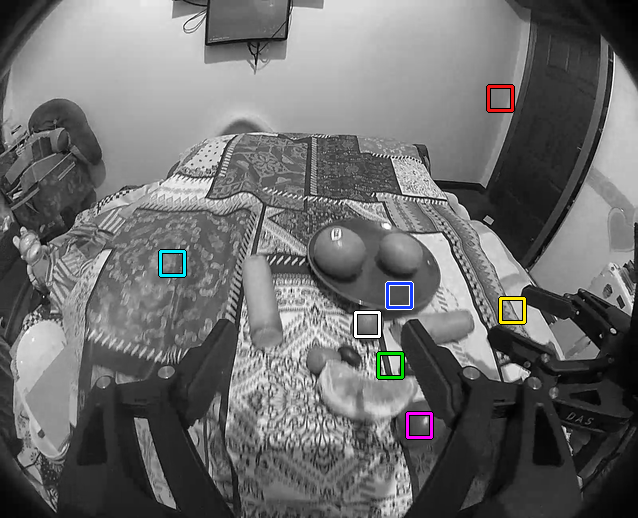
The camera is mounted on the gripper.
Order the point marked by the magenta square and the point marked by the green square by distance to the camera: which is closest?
The point marked by the magenta square

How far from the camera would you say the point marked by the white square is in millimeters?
253 millimetres

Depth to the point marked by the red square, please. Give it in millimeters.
1271 millimetres

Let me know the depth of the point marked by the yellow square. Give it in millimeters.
305 millimetres

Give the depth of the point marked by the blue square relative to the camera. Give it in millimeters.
300 millimetres

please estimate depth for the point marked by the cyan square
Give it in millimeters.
274 millimetres

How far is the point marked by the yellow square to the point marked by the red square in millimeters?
2056 millimetres

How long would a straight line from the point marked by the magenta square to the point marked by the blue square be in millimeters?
170 millimetres

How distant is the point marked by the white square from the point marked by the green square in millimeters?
55 millimetres

